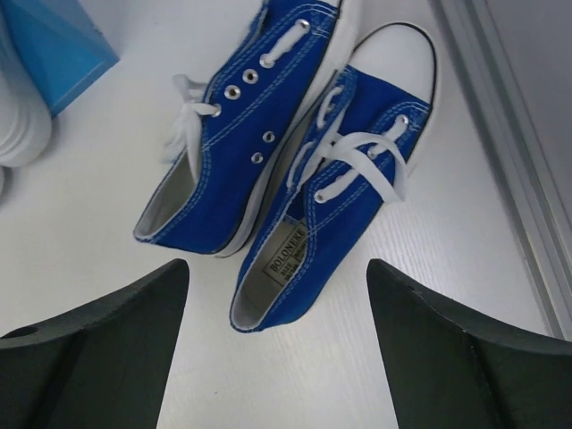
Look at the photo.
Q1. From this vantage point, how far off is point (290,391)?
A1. approximately 29.6 cm

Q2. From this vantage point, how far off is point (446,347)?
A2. approximately 7.7 cm

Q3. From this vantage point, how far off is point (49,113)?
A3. approximately 32.5 cm

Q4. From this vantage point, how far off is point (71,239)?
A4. approximately 33.4 cm

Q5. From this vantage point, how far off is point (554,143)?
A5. approximately 26.6 cm

